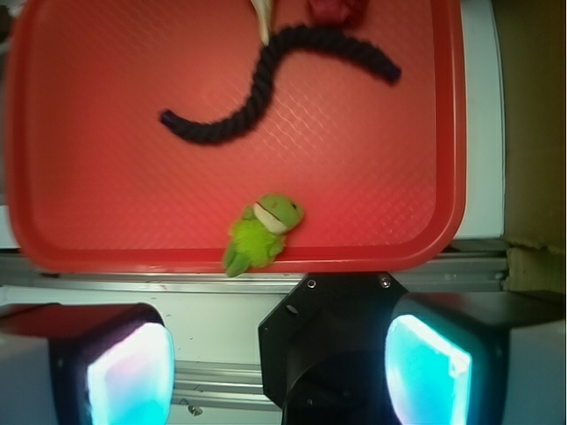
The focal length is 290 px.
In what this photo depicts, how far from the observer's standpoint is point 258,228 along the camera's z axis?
22.3 cm

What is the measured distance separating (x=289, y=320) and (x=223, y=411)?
5.01 inches

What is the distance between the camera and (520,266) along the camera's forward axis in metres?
0.22

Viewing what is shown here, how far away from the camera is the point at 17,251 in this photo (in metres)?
0.28

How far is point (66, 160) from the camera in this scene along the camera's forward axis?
260mm

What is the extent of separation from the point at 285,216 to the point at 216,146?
0.282ft

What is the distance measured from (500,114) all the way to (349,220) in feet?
0.51

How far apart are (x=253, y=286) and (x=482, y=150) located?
0.740ft

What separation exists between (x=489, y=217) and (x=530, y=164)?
5.4cm

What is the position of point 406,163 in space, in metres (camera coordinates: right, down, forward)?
(0.112, -0.044, 0.236)

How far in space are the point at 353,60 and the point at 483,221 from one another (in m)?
0.17

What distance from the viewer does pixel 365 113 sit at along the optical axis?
0.769ft

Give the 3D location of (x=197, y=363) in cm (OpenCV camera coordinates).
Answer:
(-7.0, 14.1, 27.6)

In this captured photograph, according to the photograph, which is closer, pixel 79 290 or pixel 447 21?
pixel 447 21

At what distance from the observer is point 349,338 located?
18.7 centimetres

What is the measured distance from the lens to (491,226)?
23.7cm

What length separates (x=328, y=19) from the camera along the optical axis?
0.21 meters

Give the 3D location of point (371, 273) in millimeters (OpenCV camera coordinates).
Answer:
(83, 46, 235)

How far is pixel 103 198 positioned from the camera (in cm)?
26.1

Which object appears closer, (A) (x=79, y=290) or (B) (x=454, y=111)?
(B) (x=454, y=111)
